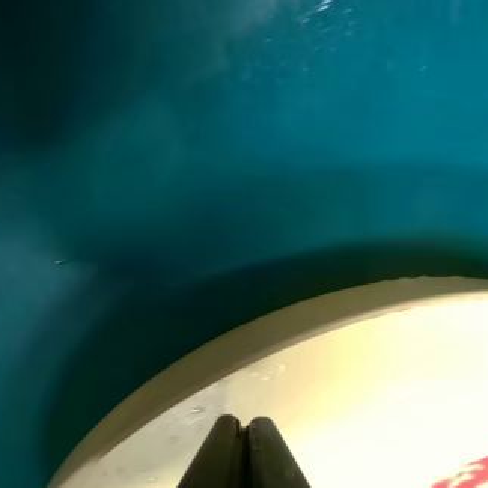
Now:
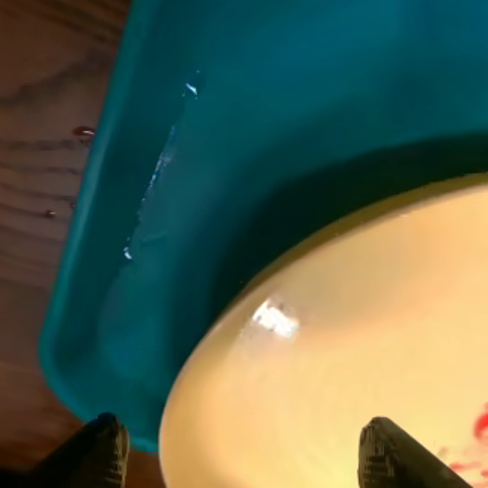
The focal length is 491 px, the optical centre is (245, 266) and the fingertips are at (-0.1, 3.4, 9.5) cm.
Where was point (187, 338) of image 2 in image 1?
out of view
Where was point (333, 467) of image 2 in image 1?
out of view
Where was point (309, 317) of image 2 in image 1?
[157, 473]
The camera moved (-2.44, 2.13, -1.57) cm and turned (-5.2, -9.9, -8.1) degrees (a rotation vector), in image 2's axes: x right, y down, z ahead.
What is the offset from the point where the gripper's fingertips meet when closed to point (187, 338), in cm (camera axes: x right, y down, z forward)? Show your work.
Same point in image 1: out of view, so can't triangulate
Depth ~ 15.7 cm
Right of the camera = (x - centre x) * depth / focal length = (187 - 245) * 15.7 / 491 = -1.9 cm
Down from the camera = (y - centre y) * depth / focal length = (338 - 266) * 15.7 / 491 = 2.3 cm
Offset = (right, down, depth) - fingertips = (-1.9, 2.3, 15.7) - (-0.1, 3.4, 9.5) = (-1.8, -1.1, 6.2) cm
Between the fingers? no
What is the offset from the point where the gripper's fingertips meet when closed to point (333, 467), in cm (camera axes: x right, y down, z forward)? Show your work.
Same point in image 1: out of view, so can't triangulate
Depth ~ 17.9 cm
Right of the camera = (x - centre x) * depth / focal length = (333 - 245) * 17.9 / 491 = 3.2 cm
Down from the camera = (y - centre y) * depth / focal length = (467 - 266) * 17.9 / 491 = 7.3 cm
Offset = (right, down, depth) - fingertips = (3.2, 7.3, 17.9) - (-0.1, 3.4, 9.5) = (3.3, 3.9, 8.4) cm
Between the fingers? no
